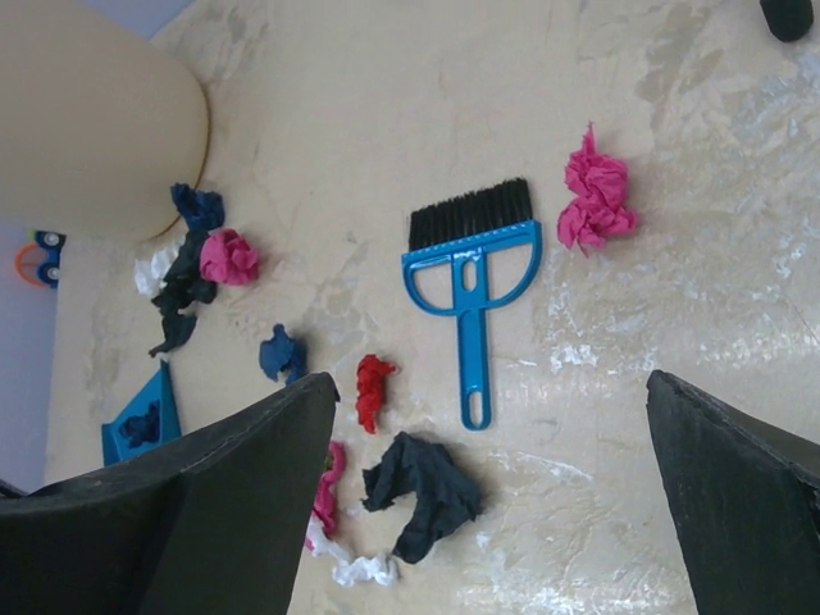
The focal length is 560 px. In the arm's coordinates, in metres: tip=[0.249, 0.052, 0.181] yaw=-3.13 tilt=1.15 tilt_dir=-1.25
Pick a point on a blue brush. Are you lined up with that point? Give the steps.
Blue brush: pixel (475, 224)
Spot straight below the gripper: (674, 430)
Error right in the image ≈ -0.115 m
Error up in the image ≈ 0.135 m
Image right, in the arm's axes = (cos(yaw), sin(yaw)) = (cos(-3.13), sin(-3.13)) = (-1.000, -0.012)
Image up, in the arm's axes = (-sin(yaw), cos(yaw)) = (0.012, -1.000)
Move = error right × image right + error up × image up = -0.115 × (-1.000, -0.012) + 0.135 × (0.012, -1.000) = (0.117, -0.134) m
New position = tip + move = (0.249, 0.052) + (0.117, -0.134) = (0.366, -0.082) m
Distance to move = √(0.117² + (-0.134)²) = 0.178 m
Lined up (within 0.02 m)? 0.178 ≥ 0.02, so no
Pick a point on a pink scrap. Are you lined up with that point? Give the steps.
Pink scrap: pixel (227, 256)
Spot straight below the gripper: (674, 430)
Error right in the image ≈ -0.346 m
Error up in the image ≈ 0.148 m
Image right, in the arm's axes = (cos(yaw), sin(yaw)) = (cos(-3.13), sin(-3.13)) = (-1.000, -0.012)
Image up, in the arm's axes = (-sin(yaw), cos(yaw)) = (0.012, -1.000)
Move = error right × image right + error up × image up = -0.346 × (-1.000, -0.012) + 0.148 × (0.012, -1.000) = (0.348, -0.144) m
New position = tip + move = (0.249, 0.052) + (0.348, -0.144) = (0.597, -0.092) m
Distance to move = √(0.348² + (-0.144)²) = 0.377 m
Lined up (within 0.02 m)? 0.377 ≥ 0.02, so no
